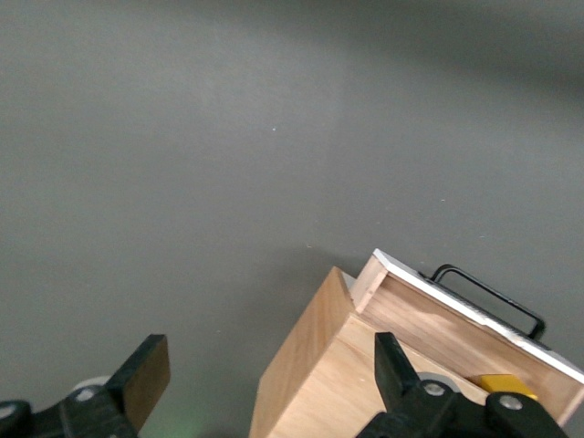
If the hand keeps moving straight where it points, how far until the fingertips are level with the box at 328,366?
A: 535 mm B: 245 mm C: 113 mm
B
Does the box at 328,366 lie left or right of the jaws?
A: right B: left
A
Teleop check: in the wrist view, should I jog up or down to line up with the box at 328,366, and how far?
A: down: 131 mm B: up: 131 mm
A
